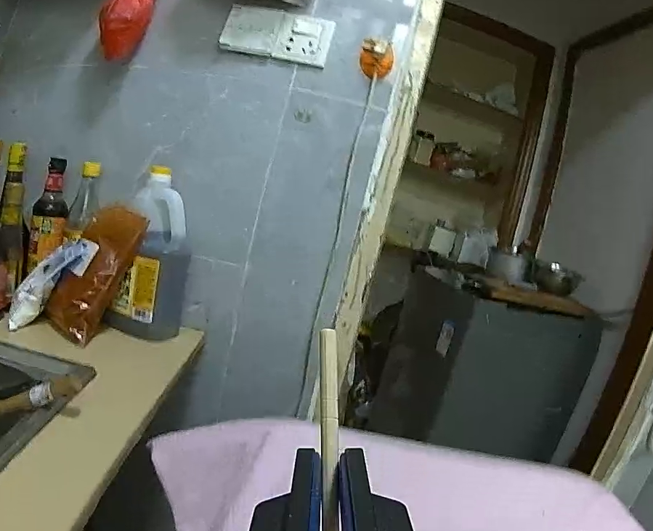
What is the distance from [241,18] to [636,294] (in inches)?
48.71

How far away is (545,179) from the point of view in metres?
1.831

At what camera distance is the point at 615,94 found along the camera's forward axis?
54.08 inches

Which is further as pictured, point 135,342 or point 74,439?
point 135,342

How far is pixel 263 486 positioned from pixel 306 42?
0.637 metres

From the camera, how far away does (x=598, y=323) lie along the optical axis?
1.185 meters

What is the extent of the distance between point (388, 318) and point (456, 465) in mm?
1305

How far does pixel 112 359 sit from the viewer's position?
1.754 ft

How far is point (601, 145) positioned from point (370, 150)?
125.6 centimetres

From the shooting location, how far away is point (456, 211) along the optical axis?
211.6 cm

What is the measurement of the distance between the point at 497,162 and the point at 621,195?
0.837 m

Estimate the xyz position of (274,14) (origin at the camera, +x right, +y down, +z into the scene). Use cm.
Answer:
(-8.2, -41.7, 64.9)

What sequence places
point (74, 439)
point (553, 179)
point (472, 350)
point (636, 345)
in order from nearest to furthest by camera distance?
point (74, 439), point (636, 345), point (472, 350), point (553, 179)

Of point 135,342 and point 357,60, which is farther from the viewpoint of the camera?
point 357,60

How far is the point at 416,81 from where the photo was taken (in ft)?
2.307

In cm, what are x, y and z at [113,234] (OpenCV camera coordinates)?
(-30.2, -5.4, 59.1)

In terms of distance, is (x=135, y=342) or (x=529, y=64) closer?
(x=135, y=342)

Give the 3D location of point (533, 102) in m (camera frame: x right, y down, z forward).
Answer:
(0.971, -0.824, 1.887)

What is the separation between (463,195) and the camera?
6.906ft

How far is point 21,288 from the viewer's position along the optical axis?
552 mm

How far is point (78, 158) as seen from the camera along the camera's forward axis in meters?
0.675

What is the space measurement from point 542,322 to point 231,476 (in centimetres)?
105.2

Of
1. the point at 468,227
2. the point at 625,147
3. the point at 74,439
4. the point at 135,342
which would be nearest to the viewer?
the point at 74,439
